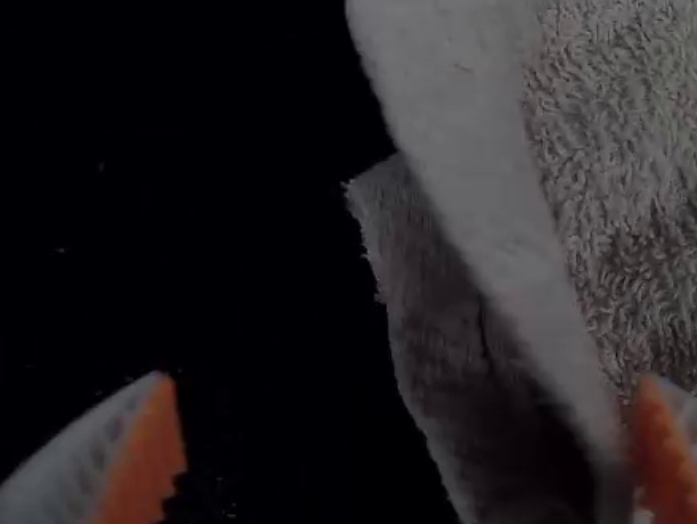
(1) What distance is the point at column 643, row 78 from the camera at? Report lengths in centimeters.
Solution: 18.3 cm
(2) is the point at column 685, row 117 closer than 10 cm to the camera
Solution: no
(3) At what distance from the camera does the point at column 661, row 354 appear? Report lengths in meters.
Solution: 0.179 m
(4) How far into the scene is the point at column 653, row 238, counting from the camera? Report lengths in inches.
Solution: 7.2 in
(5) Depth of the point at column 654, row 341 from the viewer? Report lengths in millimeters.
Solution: 179 mm
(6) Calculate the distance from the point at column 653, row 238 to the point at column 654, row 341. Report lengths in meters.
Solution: 0.023 m
